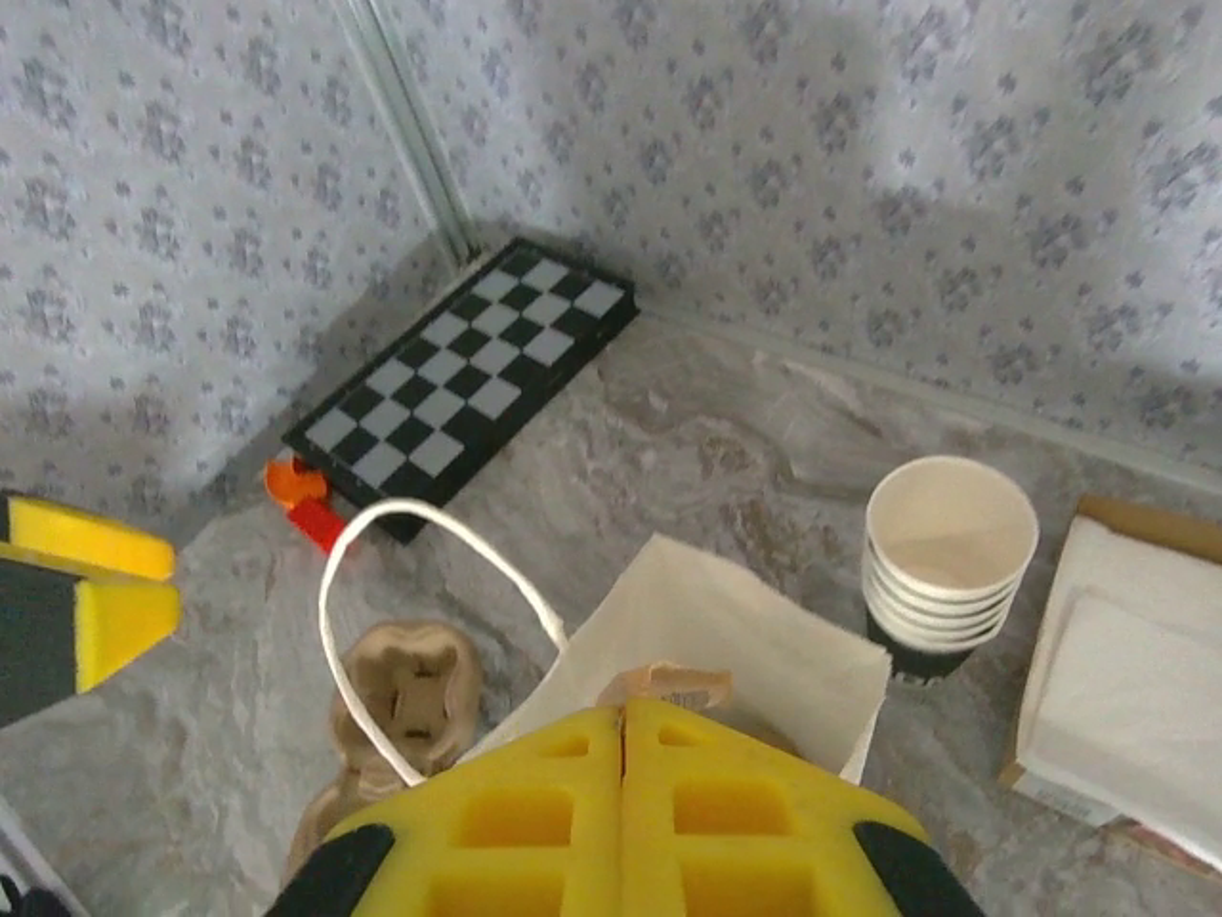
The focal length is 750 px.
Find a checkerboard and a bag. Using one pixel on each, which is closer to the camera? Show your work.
Checkerboard: pixel (422, 419), depth ≈ 72.9 cm
Bag: pixel (684, 606), depth ≈ 33.6 cm
Compare the depths: 33.6 < 72.9
Closer to the camera: bag
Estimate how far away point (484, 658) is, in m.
0.61
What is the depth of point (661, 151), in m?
0.69
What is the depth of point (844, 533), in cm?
61.7
